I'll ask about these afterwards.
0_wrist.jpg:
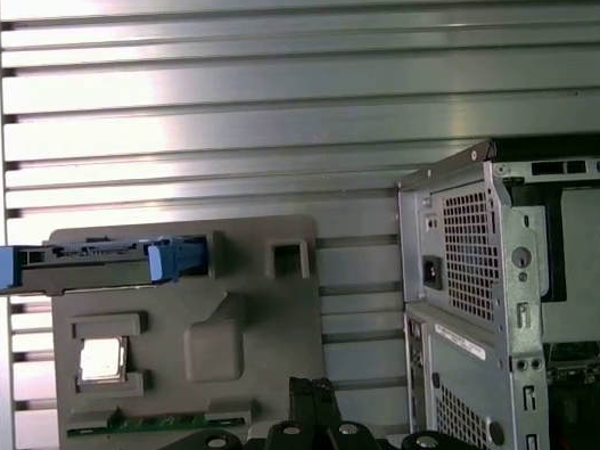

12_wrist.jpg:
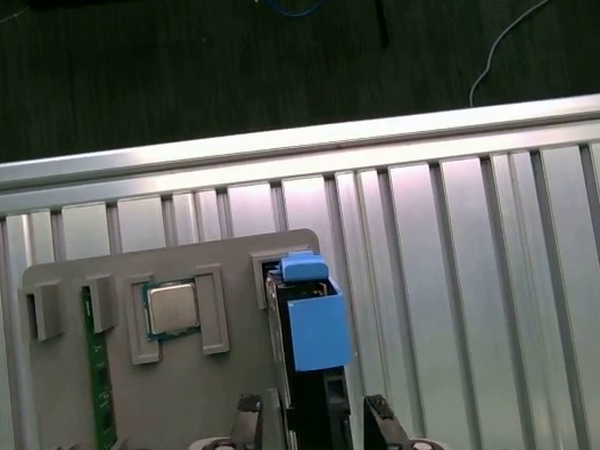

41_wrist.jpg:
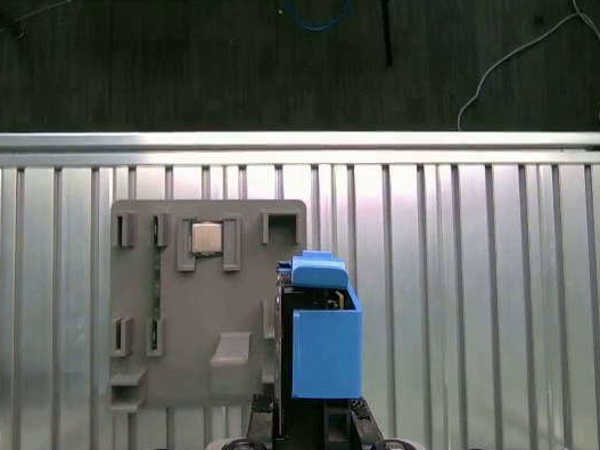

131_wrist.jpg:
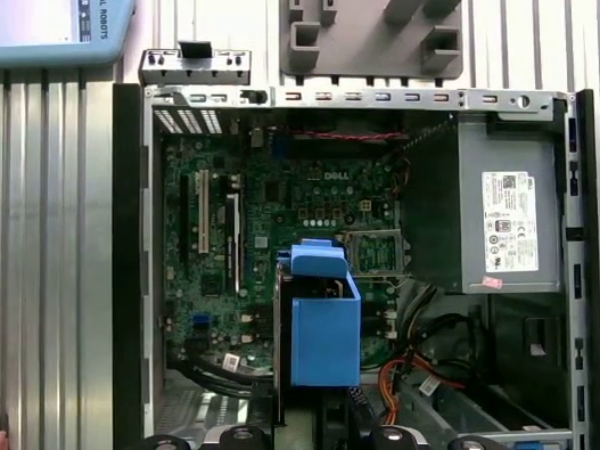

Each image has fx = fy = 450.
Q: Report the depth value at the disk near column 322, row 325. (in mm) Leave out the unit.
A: 130
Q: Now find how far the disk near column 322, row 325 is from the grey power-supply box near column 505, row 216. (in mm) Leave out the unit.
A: 272
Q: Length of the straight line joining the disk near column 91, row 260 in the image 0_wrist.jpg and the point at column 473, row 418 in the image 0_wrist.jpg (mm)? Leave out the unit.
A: 220
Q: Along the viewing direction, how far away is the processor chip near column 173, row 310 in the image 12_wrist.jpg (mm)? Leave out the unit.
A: 298
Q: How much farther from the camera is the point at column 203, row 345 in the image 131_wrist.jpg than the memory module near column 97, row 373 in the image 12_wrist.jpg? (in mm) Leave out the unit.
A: 160
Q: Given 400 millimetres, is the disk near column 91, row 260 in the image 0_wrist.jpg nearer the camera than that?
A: yes
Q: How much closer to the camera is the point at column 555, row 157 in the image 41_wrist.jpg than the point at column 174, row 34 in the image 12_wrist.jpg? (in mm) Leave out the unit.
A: 632
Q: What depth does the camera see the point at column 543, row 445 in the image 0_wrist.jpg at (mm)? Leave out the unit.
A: 208
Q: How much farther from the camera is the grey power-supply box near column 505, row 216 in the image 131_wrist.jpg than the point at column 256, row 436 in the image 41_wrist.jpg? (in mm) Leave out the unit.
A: 232
